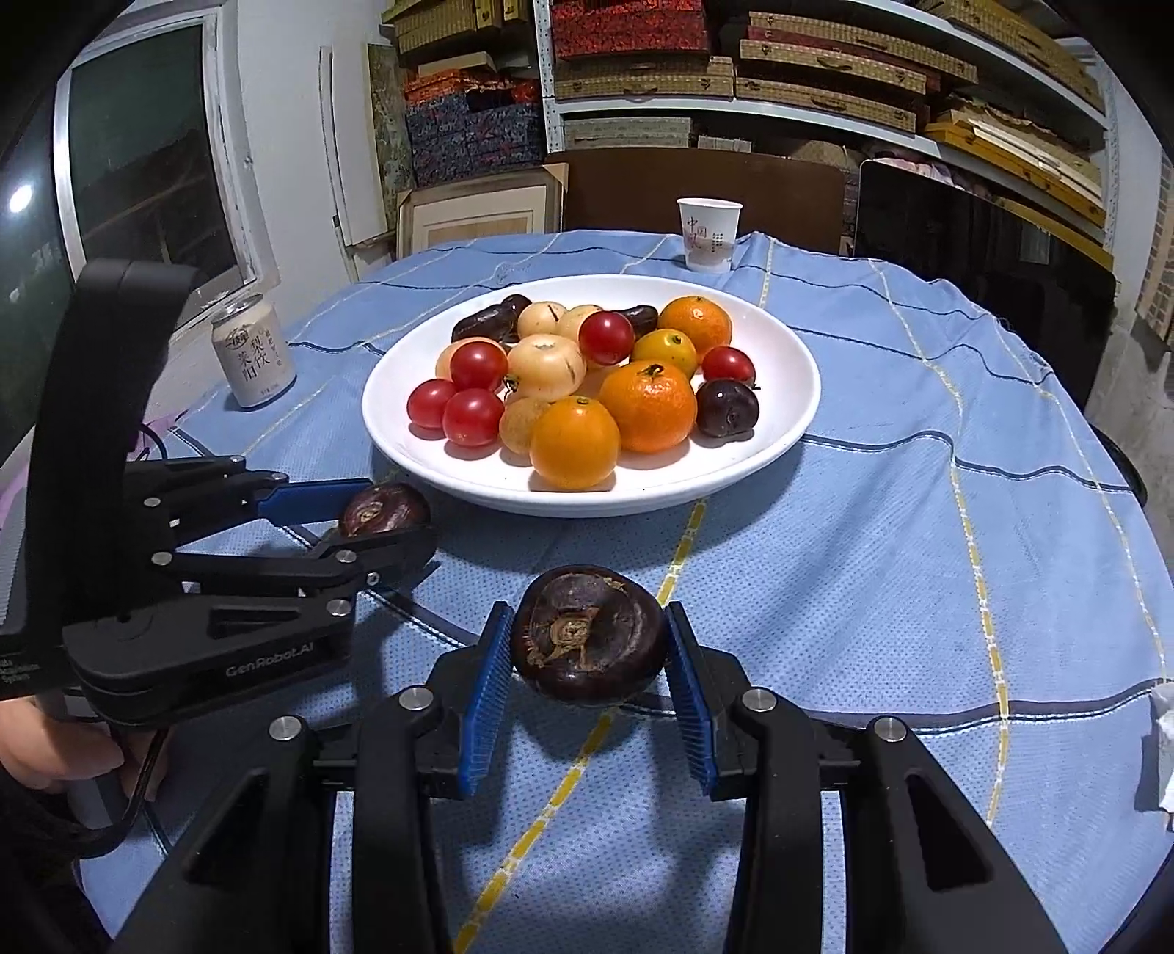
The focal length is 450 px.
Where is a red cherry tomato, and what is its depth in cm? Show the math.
Pixel: (475, 412)
Edges: (465, 446), (479, 388)
Size in pixels = √((479 - 465)² + (446 - 388)²) = 60 px
Physical size ≈ 2.9 cm
Depth = focal length × physical size / size in pixels = 450 × 2.9 / 60 = 21.8 cm
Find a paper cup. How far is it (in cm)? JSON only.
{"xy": [706, 220], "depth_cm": 40.9}
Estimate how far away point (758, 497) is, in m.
0.201
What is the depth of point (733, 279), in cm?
43.4
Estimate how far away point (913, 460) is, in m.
0.196
